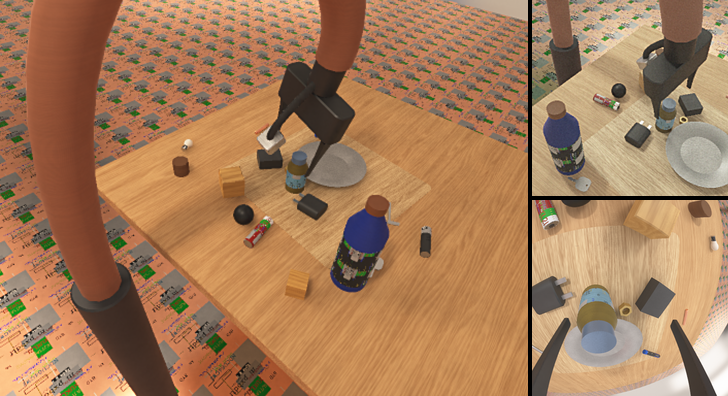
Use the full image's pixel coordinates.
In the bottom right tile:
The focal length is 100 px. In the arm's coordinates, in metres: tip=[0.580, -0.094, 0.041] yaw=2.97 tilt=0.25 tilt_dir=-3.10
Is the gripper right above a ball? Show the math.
Ball: pixel (577, 201)
Spot straight below the gripper: (610, 293)
Error right in the picture: about -0.037 m
Error up in the picture: about 0.126 m
Picture right, in the arm's axes = (cos(yaw), sin(yaw)) = (cos(2.97), sin(2.97)) = (-0.985, 0.171)
Picture up, in the arm's axes = (-sin(yaw), cos(yaw)) = (-0.171, -0.985)
Move = error right * picture right + error up * picture up = -0.037 * (-0.985, 0.171) + 0.126 * (-0.171, -0.985) = (0.015, -0.130) m
Goal = tip + move = (0.580, -0.094) + (0.015, -0.130) = (0.595, -0.224) m
Distance to move = sqrt(0.015^2 + (-0.130)^2) = 0.131 m
Lined up (within 0.02 m)? 0.131 >= 0.02, so no
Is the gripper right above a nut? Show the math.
Nut: pixel (625, 312)
Spot straight below the gripper: (610, 293)
Error right in the picture: about 0.024 m
Error up in the picture: about -0.034 m
Picture right, in the arm's axes = (cos(yaw), sin(yaw)) = (cos(2.97), sin(2.97)) = (-0.985, 0.171)
Picture up, in the arm's axes = (-sin(yaw), cos(yaw)) = (-0.171, -0.985)
Move = error right * picture right + error up * picture up = 0.024 * (-0.985, 0.171) + (-0.034) * (-0.171, -0.985) = (-0.018, 0.038) m
Goal = tip + move = (0.580, -0.094) + (-0.018, 0.038) = (0.562, -0.056) m
Distance to move = sqrt((-0.018)^2 + 0.038^2) = 0.042 m
Lined up (within 0.02 m)? 0.042 >= 0.02, so no
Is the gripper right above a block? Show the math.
Block: pixel (654, 298)
Spot straight below the gripper: (610, 293)
Error right in the picture: about 0.062 m
Error up in the picture: about -0.001 m
Picture right, in the arm's axes = (cos(yaw), sin(yaw)) = (cos(2.97), sin(2.97)) = (-0.985, 0.171)
Picture up, in the arm's axes = (-sin(yaw), cos(yaw)) = (-0.171, -0.985)
Move = error right * picture right + error up * picture up = 0.062 * (-0.985, 0.171) + (-0.001) * (-0.171, -0.985) = (-0.061, 0.012) m
Goal = tip + move = (0.580, -0.094) + (-0.061, 0.012) = (0.519, -0.082) m
Distance to move = sqrt((-0.061)^2 + 0.012^2) = 0.062 m
Lined up (within 0.02 m)? 0.062 >= 0.02, so no
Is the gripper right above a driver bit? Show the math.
Driver bit: pixel (685, 316)
Spot straight below the gripper: (610, 293)
Error right in the picture: about 0.184 m
Error up in the picture: about -0.072 m
Picture right, in the arm's axes = (cos(yaw), sin(yaw)) = (cos(2.97), sin(2.97)) = (-0.985, 0.171)
Picture up, in the arm's axes = (-sin(yaw), cos(yaw)) = (-0.171, -0.985)
Move = error right * picture right + error up * picture up = 0.184 * (-0.985, 0.171) + (-0.072) * (-0.171, -0.985) = (-0.169, 0.102) m
Goal = tip + move = (0.580, -0.094) + (-0.169, 0.102) = (0.411, 0.008) m
Distance to move = sqrt((-0.169)^2 + 0.102^2) = 0.197 m
Lined up (within 0.02 m)? 0.197 >= 0.02, so no
